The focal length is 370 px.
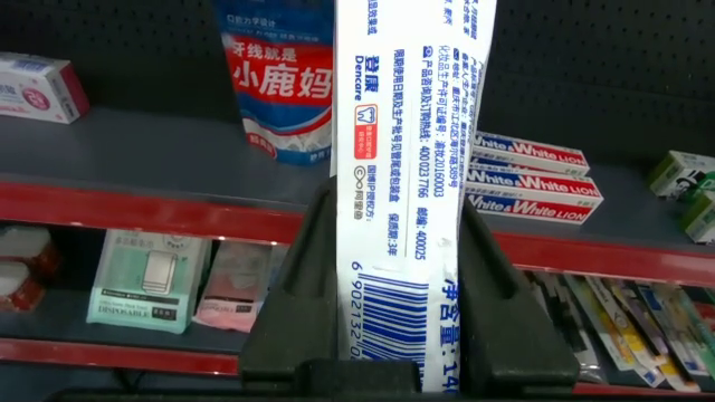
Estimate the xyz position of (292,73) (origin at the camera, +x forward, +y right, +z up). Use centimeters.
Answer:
(36.9, -5.8, 13.0)

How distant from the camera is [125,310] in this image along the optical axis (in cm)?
68.2

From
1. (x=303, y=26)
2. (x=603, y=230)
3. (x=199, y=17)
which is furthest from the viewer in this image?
(x=199, y=17)

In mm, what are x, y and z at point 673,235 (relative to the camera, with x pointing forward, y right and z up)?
(425, 378, -37)

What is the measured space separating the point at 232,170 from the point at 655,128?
69.2 cm

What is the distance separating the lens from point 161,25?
22.36 inches

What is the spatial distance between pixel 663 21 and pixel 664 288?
66.0 centimetres

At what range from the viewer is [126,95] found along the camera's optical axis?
0.50 metres

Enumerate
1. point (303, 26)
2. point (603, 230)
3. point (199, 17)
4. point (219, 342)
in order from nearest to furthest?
point (303, 26), point (603, 230), point (199, 17), point (219, 342)

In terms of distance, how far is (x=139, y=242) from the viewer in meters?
0.70

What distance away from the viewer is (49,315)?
2.272 feet

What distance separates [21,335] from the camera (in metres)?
0.67

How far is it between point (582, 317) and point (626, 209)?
0.45 metres

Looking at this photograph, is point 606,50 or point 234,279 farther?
point 234,279

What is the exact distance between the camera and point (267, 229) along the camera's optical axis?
385 mm

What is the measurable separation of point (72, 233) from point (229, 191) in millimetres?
630

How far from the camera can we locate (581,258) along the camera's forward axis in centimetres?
40.9

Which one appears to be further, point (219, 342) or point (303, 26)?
point (219, 342)

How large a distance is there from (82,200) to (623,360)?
3.148ft

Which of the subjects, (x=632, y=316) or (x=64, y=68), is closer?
(x=64, y=68)

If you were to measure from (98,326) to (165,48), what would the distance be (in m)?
0.51

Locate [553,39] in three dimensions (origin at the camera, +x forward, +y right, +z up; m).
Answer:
(0.560, 0.313, 0.252)

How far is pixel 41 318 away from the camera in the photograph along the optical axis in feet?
2.26
